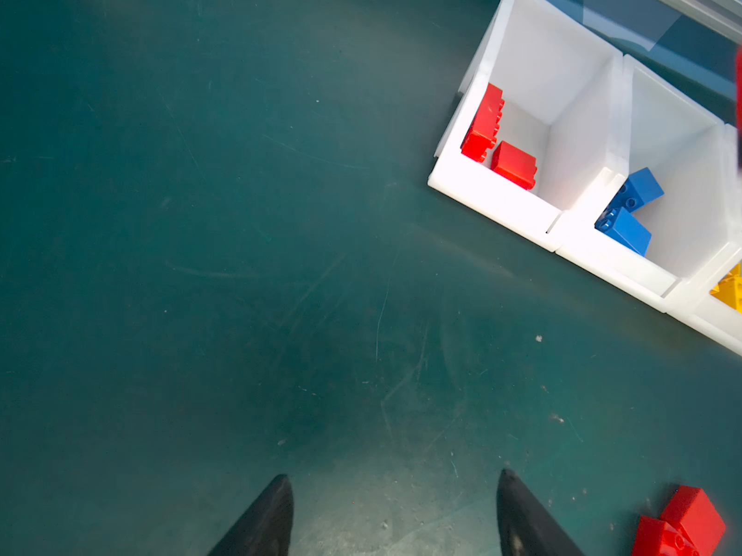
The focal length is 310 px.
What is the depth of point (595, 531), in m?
0.222
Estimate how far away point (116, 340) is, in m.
0.177
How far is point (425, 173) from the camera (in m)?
0.272
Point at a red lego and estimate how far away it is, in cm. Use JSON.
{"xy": [512, 163], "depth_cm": 28.2}
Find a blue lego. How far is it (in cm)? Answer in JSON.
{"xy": [617, 223], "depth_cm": 27.3}
